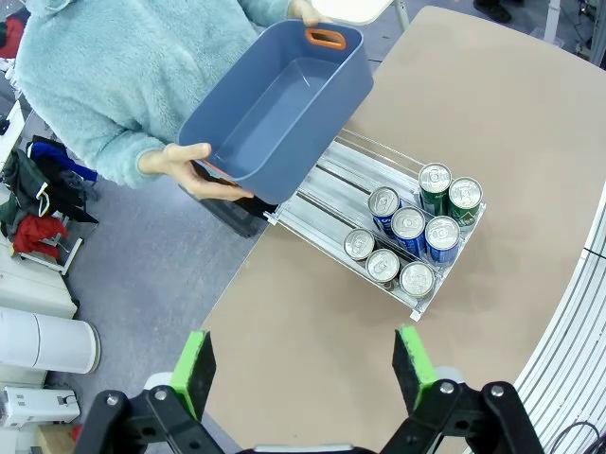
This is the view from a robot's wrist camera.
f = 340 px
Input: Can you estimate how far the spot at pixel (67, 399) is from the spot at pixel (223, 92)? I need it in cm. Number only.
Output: 257.7
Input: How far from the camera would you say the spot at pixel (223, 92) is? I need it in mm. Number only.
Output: 524
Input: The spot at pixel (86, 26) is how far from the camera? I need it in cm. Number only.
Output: 40.9
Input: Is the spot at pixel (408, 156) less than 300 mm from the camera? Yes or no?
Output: no
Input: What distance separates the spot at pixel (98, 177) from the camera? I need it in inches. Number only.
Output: 102.1
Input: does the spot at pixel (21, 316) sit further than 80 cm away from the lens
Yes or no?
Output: yes
